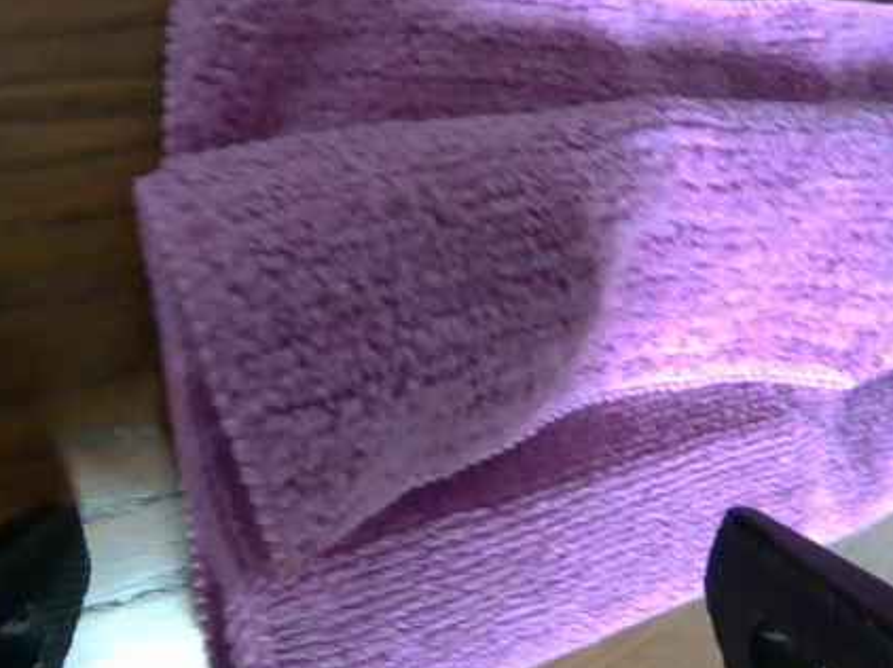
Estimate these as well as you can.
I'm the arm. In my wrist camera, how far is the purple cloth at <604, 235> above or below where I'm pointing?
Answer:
up by 3.5 cm
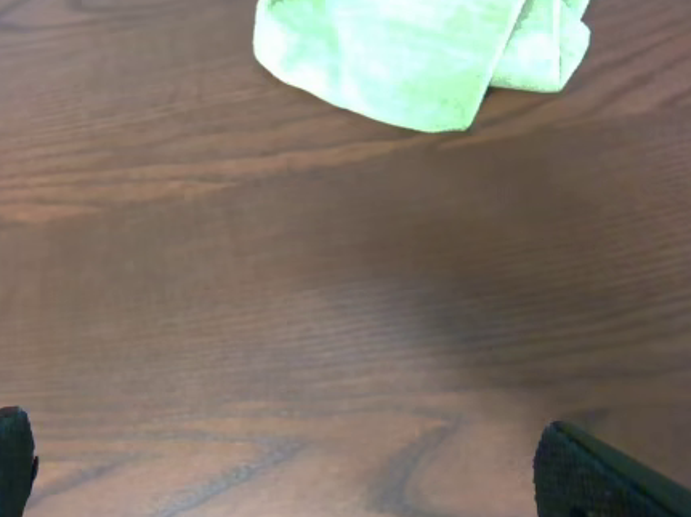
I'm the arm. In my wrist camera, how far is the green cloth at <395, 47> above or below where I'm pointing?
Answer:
up by 6.2 cm
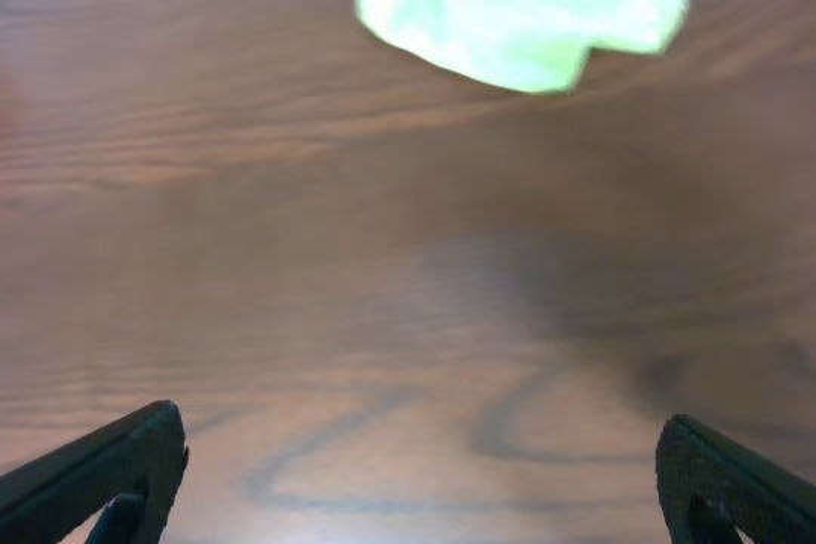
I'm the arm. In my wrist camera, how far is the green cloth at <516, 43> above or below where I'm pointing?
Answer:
up by 7.4 cm
